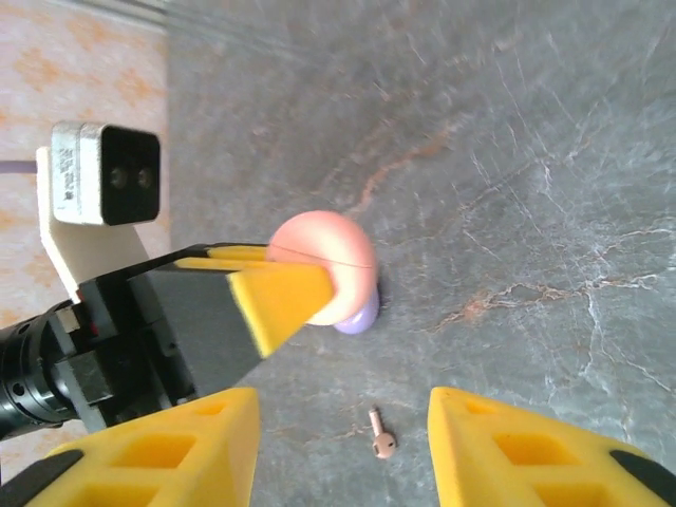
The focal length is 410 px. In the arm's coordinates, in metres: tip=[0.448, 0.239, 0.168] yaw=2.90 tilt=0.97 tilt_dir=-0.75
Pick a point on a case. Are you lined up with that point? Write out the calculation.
Case: at (336, 254)
Spot straight below the gripper: (600, 319)
Gap right in the picture ≈ -0.058 m
Gap up in the picture ≈ 0.031 m
Picture right, in the arm's axes = (cos(yaw), sin(yaw)) = (cos(2.90), sin(2.90)) = (-0.971, 0.239)
Picture up, in the arm's axes = (-sin(yaw), cos(yaw)) = (-0.239, -0.971)
Move = gap right × picture right + gap up × picture up = -0.058 × (-0.971, 0.239) + 0.031 × (-0.239, -0.971) = (0.049, -0.044) m
Target = tip + move = (0.448, 0.239) + (0.049, -0.044) = (0.497, 0.195) m
Distance to move = √(0.049² + (-0.044)²) = 0.066 m
Lined up (within 0.02 m)? 0.066 ≥ 0.02, so no
